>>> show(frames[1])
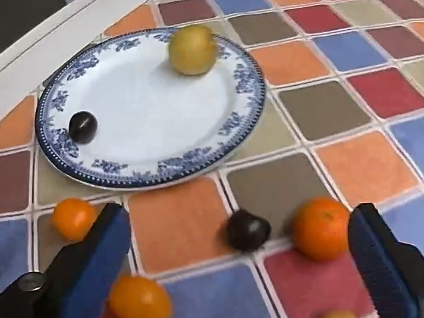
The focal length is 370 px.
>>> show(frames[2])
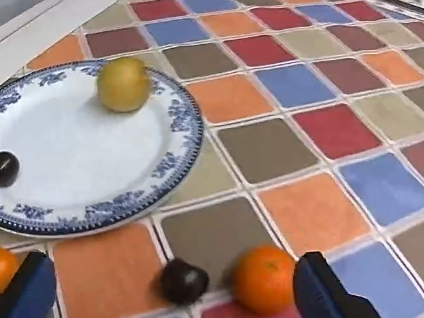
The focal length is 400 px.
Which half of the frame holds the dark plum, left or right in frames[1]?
Left.
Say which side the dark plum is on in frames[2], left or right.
Left.
